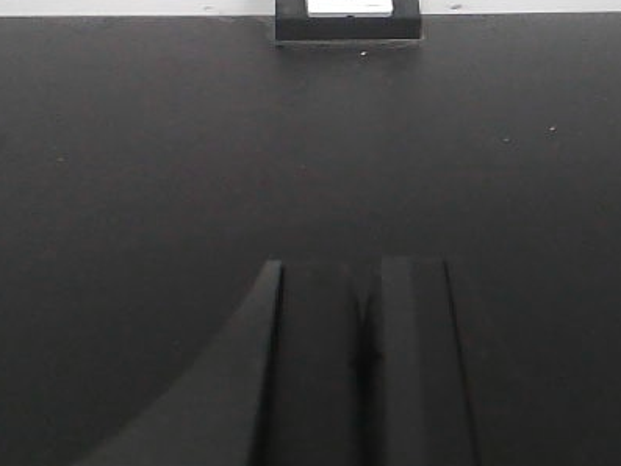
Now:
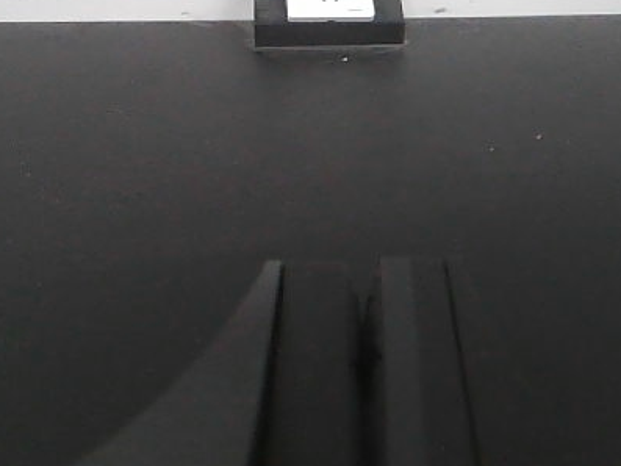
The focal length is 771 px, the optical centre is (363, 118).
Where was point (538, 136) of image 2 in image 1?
[552, 129]
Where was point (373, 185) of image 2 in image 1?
[391, 173]
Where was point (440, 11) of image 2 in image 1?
[456, 8]
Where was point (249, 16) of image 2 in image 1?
[270, 11]
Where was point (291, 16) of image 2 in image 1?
[311, 11]
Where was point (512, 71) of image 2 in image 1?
[527, 66]
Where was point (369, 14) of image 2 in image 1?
[387, 10]
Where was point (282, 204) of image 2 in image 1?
[303, 190]
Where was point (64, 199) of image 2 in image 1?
[96, 183]
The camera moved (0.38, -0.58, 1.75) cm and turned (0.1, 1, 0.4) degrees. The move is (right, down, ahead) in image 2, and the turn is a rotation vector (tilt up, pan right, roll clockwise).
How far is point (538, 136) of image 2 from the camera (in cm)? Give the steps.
Match in image 1: (552, 129)
Lens distortion: small
Corrected for the turn = (552, 129) rotated by (-0.1, -1, -0.4) degrees = (538, 129)
Shift in y = 129 − 136 = -7 px, too small to triangulate
Depth ≈ 58.5 cm
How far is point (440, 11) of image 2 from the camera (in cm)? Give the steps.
Match in image 1: (456, 8)
Lens distortion: small
Corrected for the turn = (456, 8) rotated by (-0.1, -1, -0.4) degrees = (442, 9)
Shift in x = 442 − 440 = 2 px, too small to triangulate
Depth ≈ 86.2 cm
